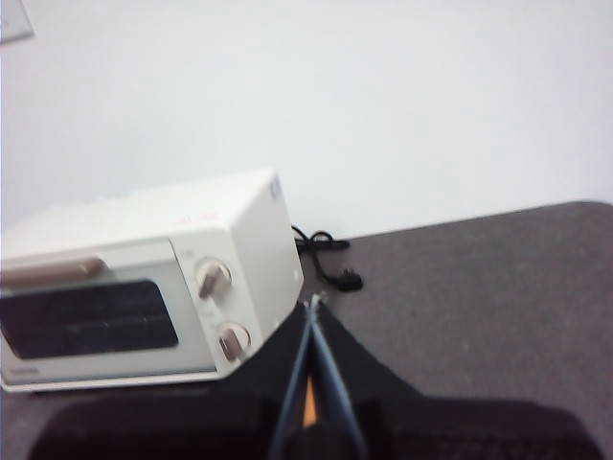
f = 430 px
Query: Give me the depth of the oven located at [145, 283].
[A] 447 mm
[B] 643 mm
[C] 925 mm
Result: [A] 447 mm
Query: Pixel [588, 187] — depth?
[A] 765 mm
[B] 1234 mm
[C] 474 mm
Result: [A] 765 mm
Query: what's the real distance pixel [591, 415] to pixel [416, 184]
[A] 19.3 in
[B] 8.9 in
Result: [A] 19.3 in
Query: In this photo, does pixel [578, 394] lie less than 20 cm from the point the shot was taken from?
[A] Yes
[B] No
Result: [B] No
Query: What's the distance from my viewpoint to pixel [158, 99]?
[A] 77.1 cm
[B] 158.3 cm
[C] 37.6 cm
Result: [A] 77.1 cm
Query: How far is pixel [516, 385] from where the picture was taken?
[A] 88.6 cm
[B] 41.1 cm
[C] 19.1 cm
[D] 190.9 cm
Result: [B] 41.1 cm
